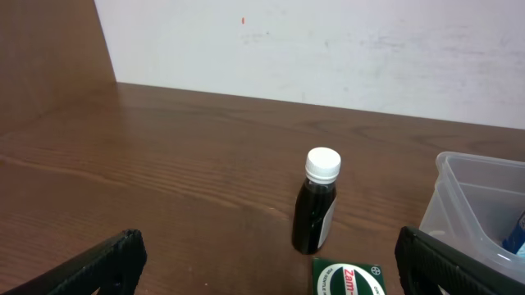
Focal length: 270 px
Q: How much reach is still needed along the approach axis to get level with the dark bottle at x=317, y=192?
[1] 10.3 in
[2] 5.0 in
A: 2
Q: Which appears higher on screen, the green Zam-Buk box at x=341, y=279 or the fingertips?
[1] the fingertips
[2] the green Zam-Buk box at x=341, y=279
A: 1
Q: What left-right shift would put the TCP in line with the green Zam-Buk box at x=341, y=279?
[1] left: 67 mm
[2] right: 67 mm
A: 2
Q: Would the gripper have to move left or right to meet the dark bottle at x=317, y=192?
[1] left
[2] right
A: 2
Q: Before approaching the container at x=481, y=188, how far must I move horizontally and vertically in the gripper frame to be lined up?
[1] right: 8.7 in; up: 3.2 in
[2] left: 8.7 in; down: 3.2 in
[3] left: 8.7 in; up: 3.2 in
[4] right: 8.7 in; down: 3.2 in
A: 4
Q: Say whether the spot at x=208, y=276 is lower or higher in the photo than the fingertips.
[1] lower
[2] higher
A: 1
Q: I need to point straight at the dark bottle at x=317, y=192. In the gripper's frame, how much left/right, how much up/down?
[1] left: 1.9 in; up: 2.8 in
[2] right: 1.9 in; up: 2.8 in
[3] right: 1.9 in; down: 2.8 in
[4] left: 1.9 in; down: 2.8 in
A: 3
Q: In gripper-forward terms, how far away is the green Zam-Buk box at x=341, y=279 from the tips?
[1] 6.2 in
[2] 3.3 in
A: 2
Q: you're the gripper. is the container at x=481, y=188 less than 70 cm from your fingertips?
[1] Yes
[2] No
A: 1
